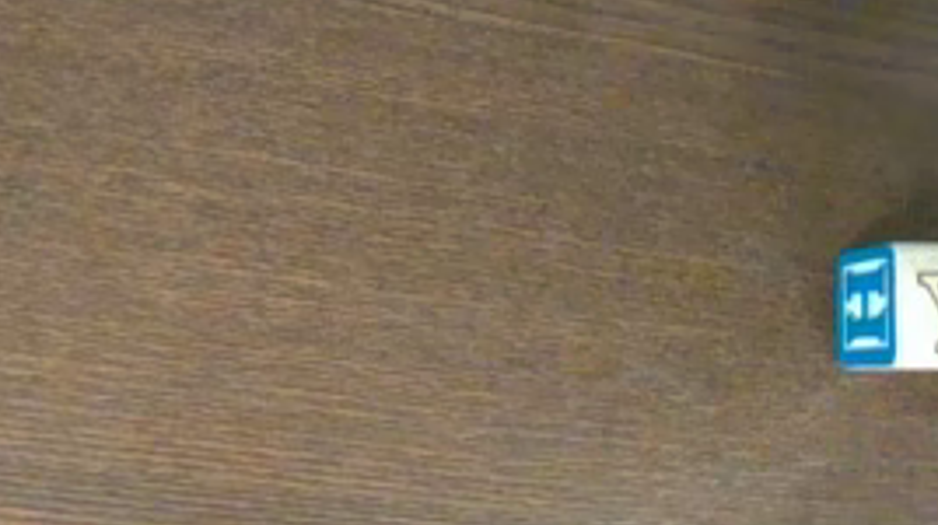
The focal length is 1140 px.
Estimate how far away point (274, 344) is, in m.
0.291
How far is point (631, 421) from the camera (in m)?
0.296
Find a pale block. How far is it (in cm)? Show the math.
Pixel: (925, 295)
Edge pixels: (925, 243), (925, 369)
Size in the image = 369 − 243 = 126 px
Actual size ≈ 3.0 cm
Depth = focal length × actual size / size in the image = 1140 × 3.0 / 126 = 27.1 cm
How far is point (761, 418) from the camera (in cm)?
29.9
